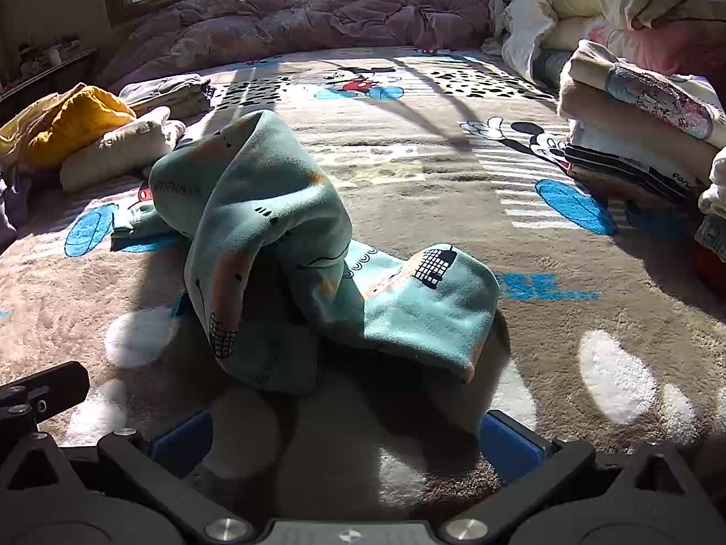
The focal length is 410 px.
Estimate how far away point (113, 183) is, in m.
0.551
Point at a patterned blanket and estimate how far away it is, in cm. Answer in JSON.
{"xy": [609, 345], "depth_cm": 28.0}
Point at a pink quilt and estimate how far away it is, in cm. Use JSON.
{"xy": [429, 11], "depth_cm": 119.3}
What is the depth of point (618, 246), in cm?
36.3
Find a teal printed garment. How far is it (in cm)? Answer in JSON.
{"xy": [264, 221], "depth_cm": 23.5}
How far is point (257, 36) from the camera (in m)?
1.250
